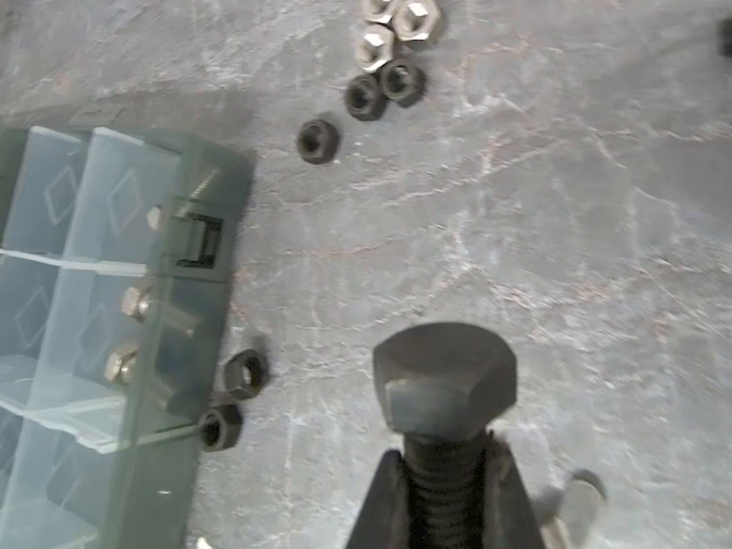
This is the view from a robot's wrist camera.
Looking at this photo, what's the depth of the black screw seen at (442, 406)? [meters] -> 0.083
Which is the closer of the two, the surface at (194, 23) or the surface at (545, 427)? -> surface at (545, 427)
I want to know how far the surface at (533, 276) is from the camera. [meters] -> 0.213
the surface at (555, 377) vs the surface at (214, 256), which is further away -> surface at (214, 256)
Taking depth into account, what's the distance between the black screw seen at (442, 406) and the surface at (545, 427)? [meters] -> 0.145
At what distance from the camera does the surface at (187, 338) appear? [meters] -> 0.291
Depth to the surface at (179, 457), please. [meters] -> 0.302
